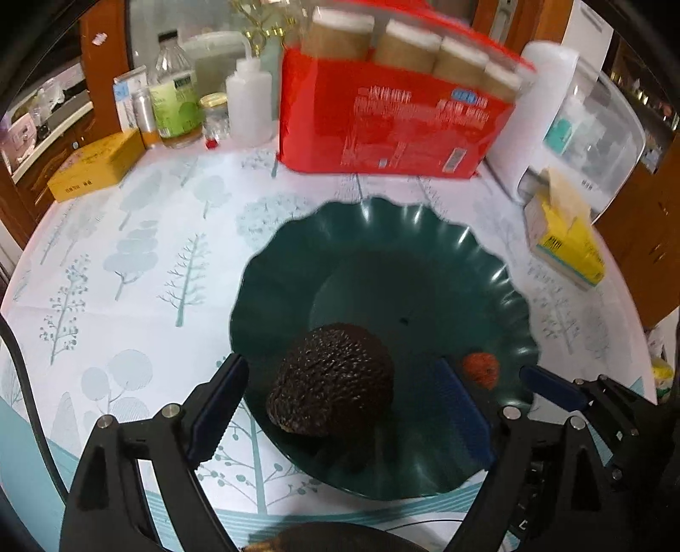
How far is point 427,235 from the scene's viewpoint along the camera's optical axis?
0.770ft

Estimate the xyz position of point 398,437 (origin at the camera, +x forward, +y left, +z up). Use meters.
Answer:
(0.149, -0.040, -0.099)

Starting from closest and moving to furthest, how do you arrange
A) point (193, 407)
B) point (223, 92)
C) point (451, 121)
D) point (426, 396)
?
point (193, 407)
point (426, 396)
point (451, 121)
point (223, 92)

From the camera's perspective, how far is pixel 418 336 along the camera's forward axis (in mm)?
189

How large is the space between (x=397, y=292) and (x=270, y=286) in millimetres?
99

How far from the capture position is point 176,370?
157 mm

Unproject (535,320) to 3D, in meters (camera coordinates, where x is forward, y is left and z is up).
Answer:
(0.219, -0.209, -0.035)

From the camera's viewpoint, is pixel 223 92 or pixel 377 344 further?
pixel 223 92

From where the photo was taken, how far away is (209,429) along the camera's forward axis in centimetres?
7.0

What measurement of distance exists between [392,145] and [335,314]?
0.202m

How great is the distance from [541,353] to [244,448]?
0.275m

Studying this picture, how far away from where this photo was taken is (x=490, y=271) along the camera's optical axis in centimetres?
21.7

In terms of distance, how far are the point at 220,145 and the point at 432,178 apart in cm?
30.7

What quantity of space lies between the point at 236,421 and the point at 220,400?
0.085 meters

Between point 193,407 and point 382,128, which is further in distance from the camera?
point 382,128

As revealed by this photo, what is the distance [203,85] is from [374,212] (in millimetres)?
332

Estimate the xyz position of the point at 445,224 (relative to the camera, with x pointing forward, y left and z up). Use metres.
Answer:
(0.234, -0.104, 0.062)

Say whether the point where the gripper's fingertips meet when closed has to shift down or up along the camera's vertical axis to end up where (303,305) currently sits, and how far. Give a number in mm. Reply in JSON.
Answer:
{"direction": "up", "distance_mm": 22}

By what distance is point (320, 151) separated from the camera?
0.837ft

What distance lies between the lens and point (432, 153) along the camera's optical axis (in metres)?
0.276

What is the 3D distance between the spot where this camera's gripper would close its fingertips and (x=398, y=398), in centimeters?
6.7

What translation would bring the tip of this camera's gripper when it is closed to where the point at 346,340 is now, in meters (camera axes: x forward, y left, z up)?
(-0.004, -0.004, 0.009)

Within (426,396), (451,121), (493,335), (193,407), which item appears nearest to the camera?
(193,407)

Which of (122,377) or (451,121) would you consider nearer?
(122,377)

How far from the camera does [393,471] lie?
0.424 ft

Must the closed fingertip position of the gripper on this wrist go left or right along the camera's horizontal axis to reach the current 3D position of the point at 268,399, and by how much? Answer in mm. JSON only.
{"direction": "left", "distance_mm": 36}

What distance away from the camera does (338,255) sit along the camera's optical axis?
0.217 meters
